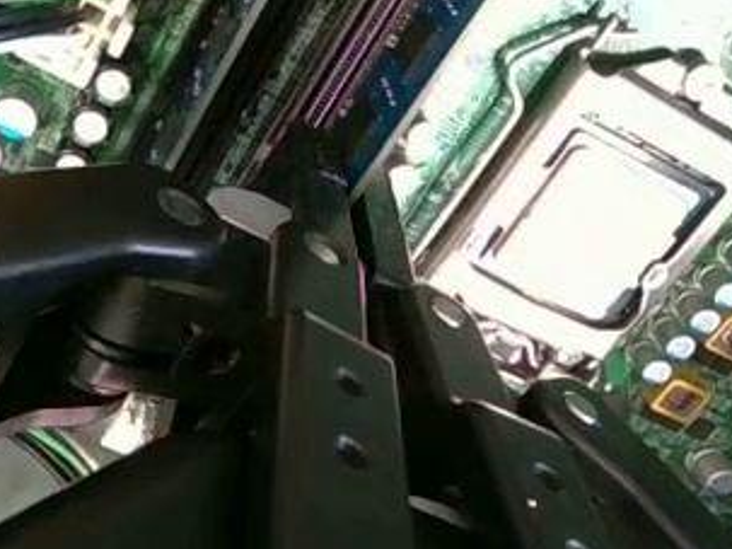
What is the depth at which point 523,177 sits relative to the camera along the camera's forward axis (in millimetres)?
184

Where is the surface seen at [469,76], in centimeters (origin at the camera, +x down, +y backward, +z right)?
(-3.6, -17.5, 1.8)

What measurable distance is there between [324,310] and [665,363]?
116 millimetres

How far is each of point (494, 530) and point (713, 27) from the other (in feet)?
0.39

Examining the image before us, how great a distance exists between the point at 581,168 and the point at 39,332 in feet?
0.37

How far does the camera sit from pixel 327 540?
0.249 ft

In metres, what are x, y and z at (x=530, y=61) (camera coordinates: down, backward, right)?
(-0.038, -0.176, 0.029)

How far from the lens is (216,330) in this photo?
0.11m

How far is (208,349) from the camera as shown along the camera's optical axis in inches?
4.32

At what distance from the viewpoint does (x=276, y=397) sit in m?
0.09

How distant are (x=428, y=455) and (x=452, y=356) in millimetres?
18

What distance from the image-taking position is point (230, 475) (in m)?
0.09

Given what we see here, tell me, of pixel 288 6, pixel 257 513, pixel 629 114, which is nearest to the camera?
pixel 257 513

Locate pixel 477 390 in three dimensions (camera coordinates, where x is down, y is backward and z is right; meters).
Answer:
(0.014, -0.120, 0.013)

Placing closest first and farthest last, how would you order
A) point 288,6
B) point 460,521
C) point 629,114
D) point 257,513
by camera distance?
point 257,513 → point 460,521 → point 288,6 → point 629,114

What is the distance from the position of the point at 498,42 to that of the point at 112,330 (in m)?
0.10

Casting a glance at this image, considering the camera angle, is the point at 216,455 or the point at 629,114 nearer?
the point at 216,455

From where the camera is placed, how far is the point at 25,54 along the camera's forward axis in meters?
0.14

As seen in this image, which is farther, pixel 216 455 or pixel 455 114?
pixel 455 114

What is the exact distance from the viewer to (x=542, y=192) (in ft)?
0.61

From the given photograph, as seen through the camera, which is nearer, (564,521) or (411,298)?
(564,521)

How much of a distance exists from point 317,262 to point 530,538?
52mm

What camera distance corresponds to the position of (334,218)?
142 millimetres
